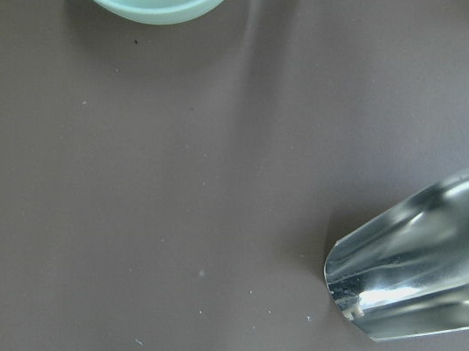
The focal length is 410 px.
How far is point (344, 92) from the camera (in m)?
0.297
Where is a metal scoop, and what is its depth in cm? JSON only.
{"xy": [436, 255], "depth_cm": 26.4}
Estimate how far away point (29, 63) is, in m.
0.298
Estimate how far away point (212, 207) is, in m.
0.291
